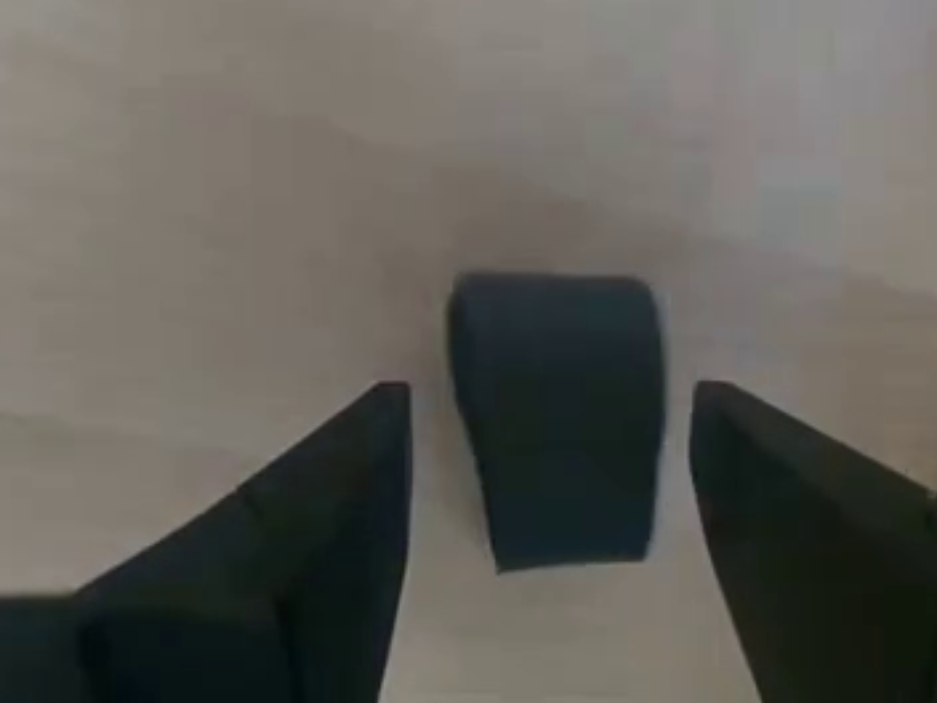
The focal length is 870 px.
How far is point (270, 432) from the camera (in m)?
0.119
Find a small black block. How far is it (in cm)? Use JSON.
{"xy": [555, 350], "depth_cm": 11.5}
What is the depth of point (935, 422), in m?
0.138
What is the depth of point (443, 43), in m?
0.107
